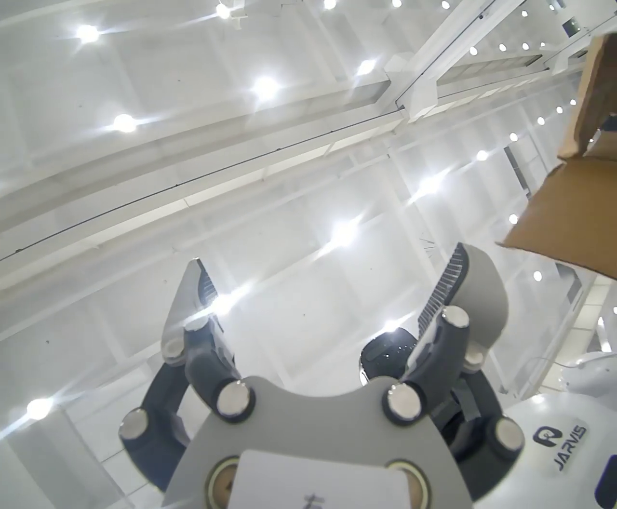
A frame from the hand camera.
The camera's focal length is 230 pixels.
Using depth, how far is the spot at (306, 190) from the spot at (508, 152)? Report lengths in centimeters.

446 centimeters

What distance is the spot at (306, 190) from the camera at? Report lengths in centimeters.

377 centimeters

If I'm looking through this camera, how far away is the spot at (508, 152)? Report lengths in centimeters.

480 centimeters

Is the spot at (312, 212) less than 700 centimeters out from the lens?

Yes

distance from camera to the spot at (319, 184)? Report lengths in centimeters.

384 centimeters

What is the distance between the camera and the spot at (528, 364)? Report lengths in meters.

3.87 meters

